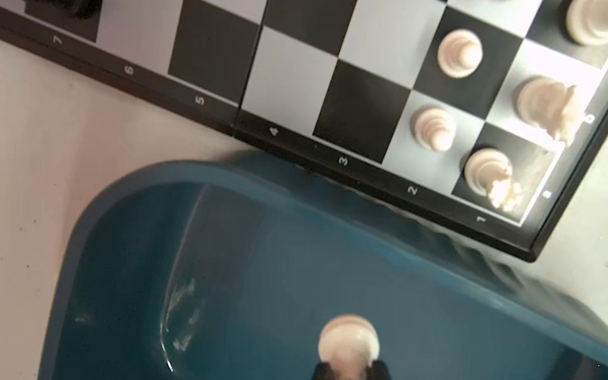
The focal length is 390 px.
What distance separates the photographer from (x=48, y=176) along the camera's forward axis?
0.701 ft

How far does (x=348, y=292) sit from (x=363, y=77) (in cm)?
10.2

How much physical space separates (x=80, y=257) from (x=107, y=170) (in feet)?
0.243

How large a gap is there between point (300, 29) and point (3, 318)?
238mm

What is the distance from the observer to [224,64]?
16.2cm

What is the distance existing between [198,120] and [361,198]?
77 mm

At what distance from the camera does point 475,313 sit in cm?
18.9

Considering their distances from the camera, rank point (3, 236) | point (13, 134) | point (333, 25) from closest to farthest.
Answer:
point (333, 25), point (13, 134), point (3, 236)

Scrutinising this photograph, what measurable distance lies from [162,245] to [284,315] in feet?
0.230

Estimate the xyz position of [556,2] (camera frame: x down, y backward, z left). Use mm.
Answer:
(-64, -130, -92)

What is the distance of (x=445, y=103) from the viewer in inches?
5.86

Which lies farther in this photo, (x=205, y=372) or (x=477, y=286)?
(x=205, y=372)

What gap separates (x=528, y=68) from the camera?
139 millimetres

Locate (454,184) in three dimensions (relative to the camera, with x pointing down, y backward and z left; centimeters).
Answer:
(-0.2, -15.8, -6.4)

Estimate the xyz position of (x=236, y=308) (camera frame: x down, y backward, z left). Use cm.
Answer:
(5.8, -21.4, 3.4)

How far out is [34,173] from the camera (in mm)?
215

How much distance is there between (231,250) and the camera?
0.667 ft

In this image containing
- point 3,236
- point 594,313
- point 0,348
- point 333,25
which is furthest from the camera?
point 0,348

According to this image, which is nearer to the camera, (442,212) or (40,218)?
(442,212)

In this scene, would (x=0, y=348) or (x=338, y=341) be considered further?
(x=0, y=348)

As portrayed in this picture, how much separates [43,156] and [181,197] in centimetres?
7.8

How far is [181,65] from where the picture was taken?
16.5 centimetres

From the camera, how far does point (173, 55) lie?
0.165 metres
